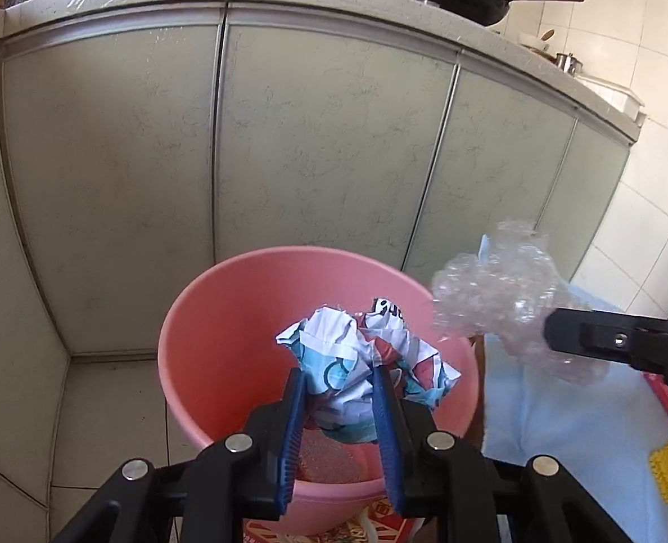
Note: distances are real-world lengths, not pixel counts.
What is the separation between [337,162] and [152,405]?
609 mm

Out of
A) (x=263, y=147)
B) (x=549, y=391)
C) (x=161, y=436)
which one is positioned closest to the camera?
(x=549, y=391)

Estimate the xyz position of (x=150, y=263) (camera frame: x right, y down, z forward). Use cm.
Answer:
(-33.2, -1.9, 56.8)

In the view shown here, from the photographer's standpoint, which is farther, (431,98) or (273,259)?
(431,98)

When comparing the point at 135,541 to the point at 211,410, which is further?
the point at 211,410

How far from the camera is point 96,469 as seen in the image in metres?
0.472

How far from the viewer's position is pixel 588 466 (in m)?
0.172

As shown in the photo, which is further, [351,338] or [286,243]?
[286,243]

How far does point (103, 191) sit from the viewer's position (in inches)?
18.22

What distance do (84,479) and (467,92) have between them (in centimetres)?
103.4

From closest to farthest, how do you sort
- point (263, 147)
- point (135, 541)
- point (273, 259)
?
point (135, 541) < point (273, 259) < point (263, 147)

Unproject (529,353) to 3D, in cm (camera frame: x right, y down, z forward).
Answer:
(9.2, 3.7, 14.1)

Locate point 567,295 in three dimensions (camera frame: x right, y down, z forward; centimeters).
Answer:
(10.8, 1.0, 13.5)

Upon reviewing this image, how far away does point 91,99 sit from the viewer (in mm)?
374

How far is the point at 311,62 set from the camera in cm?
45.7

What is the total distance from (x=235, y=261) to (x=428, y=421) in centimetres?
22.9

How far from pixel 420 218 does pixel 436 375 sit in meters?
0.600

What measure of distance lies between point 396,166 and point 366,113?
0.119m

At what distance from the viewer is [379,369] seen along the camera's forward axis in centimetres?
11.7

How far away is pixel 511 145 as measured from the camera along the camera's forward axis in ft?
2.123

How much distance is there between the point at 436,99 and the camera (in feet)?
1.793

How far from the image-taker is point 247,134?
49.8 cm

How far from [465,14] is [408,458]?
36.60 inches
